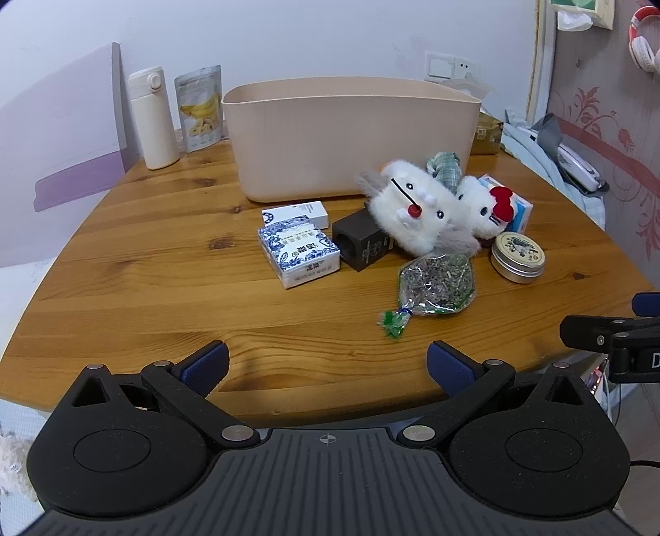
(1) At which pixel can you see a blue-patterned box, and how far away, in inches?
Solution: 299,255, 9.1 in
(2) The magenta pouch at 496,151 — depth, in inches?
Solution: This image doesn't seem to have a magenta pouch in it.
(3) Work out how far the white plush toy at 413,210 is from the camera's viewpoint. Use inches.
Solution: About 8.6 in.
